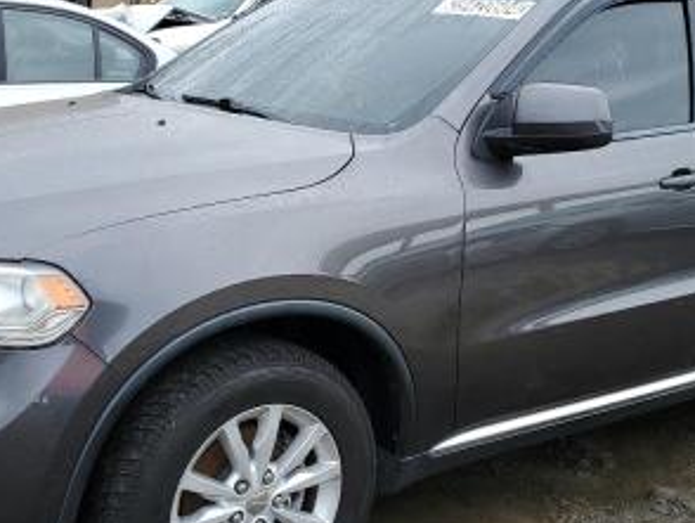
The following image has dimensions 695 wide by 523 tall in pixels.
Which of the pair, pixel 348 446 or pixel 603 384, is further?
pixel 603 384

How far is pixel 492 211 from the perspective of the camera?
3.46m

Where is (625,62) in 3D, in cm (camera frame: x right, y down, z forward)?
(87, -62, 394)

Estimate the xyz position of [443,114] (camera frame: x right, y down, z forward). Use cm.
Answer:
(27, -40, 349)

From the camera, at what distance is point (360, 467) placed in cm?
329

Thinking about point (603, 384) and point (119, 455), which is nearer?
point (119, 455)

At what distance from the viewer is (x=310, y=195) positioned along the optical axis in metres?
3.18

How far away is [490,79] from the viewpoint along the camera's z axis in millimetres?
3565

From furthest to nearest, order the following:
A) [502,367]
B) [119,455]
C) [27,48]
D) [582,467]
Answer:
[27,48], [582,467], [502,367], [119,455]

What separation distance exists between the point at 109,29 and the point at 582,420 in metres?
4.71

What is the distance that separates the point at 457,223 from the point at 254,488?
89cm

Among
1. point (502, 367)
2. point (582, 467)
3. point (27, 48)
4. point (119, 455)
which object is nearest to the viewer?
point (119, 455)

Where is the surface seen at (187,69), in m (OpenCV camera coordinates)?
(-0.55, -0.66, 4.36)

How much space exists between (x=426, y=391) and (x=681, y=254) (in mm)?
1106

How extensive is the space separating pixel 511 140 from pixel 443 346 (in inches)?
23.1

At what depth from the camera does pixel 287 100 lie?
3793 millimetres

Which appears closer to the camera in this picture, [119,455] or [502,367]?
[119,455]

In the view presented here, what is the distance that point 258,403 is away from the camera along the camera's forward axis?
304cm

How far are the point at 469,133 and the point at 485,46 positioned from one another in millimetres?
343

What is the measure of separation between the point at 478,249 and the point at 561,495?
128 centimetres

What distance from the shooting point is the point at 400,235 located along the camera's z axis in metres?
3.27

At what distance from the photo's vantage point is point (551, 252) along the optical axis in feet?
11.8

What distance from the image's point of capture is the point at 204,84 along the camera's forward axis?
413 cm
